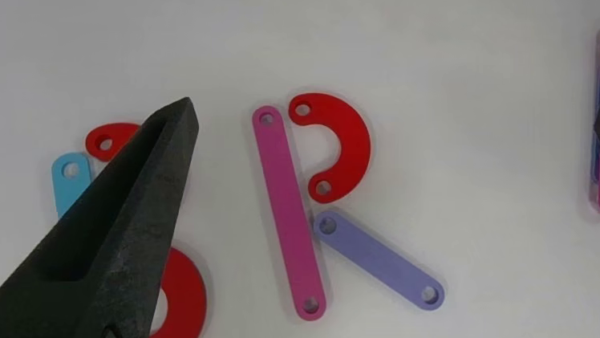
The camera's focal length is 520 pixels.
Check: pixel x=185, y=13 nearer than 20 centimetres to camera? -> Nope
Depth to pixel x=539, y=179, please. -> 31 centimetres
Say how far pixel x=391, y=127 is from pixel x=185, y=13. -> 16 centimetres
